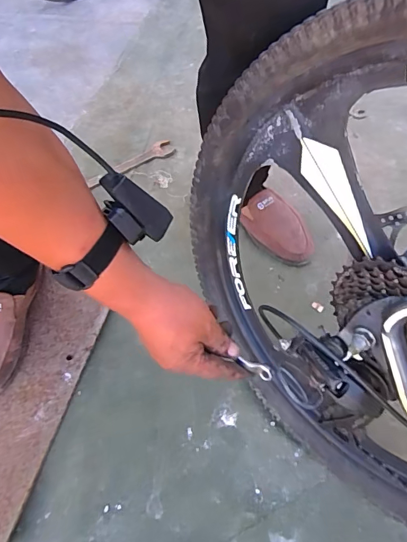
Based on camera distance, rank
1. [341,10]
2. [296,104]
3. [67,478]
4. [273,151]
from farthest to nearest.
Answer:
1. [67,478]
2. [273,151]
3. [296,104]
4. [341,10]

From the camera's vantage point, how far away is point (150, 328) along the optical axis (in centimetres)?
37.9

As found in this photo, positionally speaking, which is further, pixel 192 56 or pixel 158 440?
pixel 192 56

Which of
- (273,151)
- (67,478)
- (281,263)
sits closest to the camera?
(273,151)

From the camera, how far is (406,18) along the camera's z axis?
0.292m

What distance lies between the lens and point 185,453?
1.925 ft

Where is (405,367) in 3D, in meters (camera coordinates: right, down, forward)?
(0.156, 0.072, 0.351)

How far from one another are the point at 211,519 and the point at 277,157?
17.26 inches

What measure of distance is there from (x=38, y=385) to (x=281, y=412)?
1.112ft

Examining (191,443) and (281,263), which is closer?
(191,443)

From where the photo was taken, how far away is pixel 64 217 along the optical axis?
0.302 meters

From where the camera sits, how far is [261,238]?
75.6cm

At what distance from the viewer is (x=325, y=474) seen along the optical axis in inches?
22.70

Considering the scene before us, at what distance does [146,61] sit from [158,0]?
1.449 ft

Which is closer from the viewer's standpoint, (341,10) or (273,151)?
(341,10)

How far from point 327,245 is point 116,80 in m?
0.773

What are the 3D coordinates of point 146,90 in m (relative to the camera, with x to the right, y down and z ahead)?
(-0.162, -0.504, 1.074)

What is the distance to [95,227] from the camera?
1.065ft

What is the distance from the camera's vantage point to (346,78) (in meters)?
0.357

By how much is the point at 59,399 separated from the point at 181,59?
101.0 cm

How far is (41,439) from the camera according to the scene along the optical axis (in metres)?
0.574

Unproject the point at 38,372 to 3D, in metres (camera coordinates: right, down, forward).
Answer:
(-0.242, 0.143, 0.607)

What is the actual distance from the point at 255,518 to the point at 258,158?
43.1 cm
